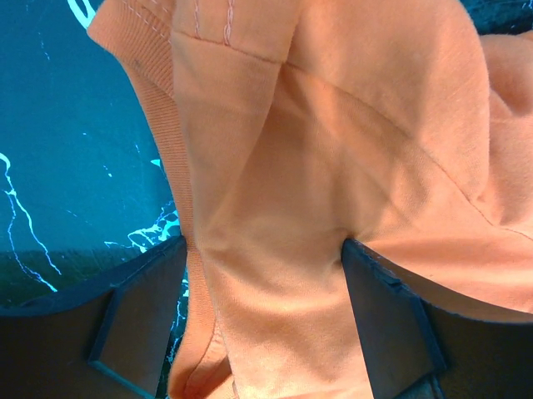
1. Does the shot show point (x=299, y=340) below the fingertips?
Yes.
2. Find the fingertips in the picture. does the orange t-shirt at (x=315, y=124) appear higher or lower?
The orange t-shirt at (x=315, y=124) is higher in the picture.
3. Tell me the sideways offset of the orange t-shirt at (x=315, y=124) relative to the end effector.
1.8 centimetres right to line up with the orange t-shirt at (x=315, y=124).
